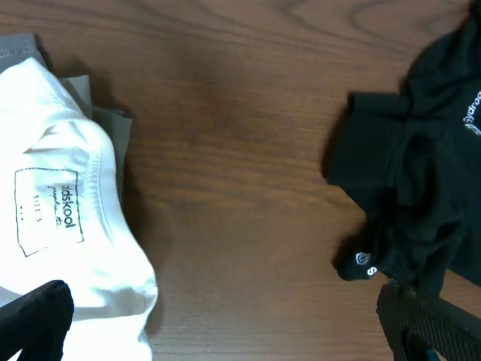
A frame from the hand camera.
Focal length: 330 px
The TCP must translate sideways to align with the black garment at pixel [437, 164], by 7.7 inches right.
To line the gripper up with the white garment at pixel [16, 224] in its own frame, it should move 5.3 inches left and 1.8 inches down.
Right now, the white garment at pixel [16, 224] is 7.0 inches from the gripper tips.
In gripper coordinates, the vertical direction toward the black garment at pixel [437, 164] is down.
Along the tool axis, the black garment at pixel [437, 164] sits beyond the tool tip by 8.1 inches.
